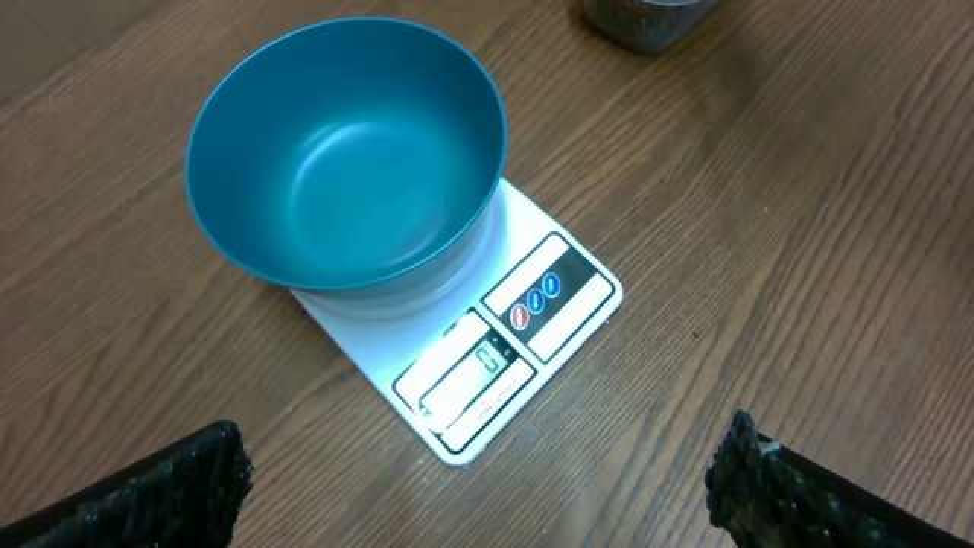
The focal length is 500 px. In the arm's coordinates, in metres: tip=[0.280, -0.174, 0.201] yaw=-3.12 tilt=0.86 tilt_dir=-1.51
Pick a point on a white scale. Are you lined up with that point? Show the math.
White scale: at (458, 343)
Spot straight below the gripper: (502, 475)
Gap right in the image ≈ -0.025 m
Gap up in the image ≈ 0.074 m
Image right, in the arm's axes = (cos(yaw), sin(yaw)) = (cos(-3.12), sin(-3.12)) = (-1.000, -0.022)
Image up, in the arm's axes = (-sin(yaw), cos(yaw)) = (0.022, -1.000)
Move = gap right · image right + gap up · image up = -0.025 · (-1.000, -0.022) + 0.074 · (0.022, -1.000) = (0.027, -0.073) m
Target = tip + move = (0.280, -0.174) + (0.027, -0.073) = (0.307, -0.247) m
Length of the move = √(0.027² + (-0.073)²) = 0.078 m
Lined up (within 0.02 m)? 0.078 ≥ 0.02, so no
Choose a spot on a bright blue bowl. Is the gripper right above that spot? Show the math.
Bright blue bowl: at (346, 152)
Spot straight below the gripper: (502, 475)
Gap right in the image ≈ -0.102 m
Gap up in the image ≈ 0.195 m
Image right, in the arm's axes = (cos(yaw), sin(yaw)) = (cos(-3.12), sin(-3.12)) = (-1.000, -0.022)
Image up, in the arm's axes = (-sin(yaw), cos(yaw)) = (0.022, -1.000)
Move = gap right · image right + gap up · image up = -0.102 · (-1.000, -0.022) + 0.195 · (0.022, -1.000) = (0.106, -0.193) m
Target = tip + move = (0.280, -0.174) + (0.106, -0.193) = (0.386, -0.367) m
Length of the move = √(0.106² + (-0.193)²) = 0.220 m
Lined up (within 0.02 m)? 0.220 ≥ 0.02, so no
